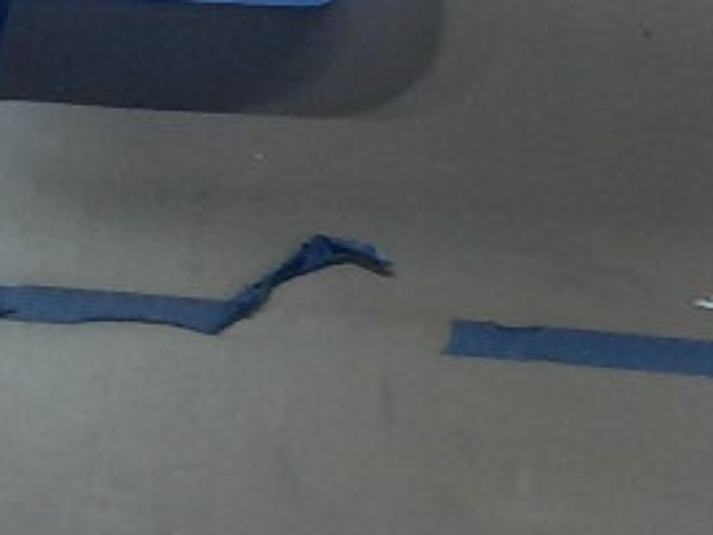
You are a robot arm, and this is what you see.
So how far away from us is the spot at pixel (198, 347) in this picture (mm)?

313 millimetres

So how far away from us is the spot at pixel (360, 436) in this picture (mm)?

304 millimetres

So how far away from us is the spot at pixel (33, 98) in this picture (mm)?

348 millimetres

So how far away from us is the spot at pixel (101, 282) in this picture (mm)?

321 millimetres

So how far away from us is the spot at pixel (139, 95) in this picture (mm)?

350 millimetres

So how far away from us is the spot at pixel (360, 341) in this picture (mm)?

317 millimetres

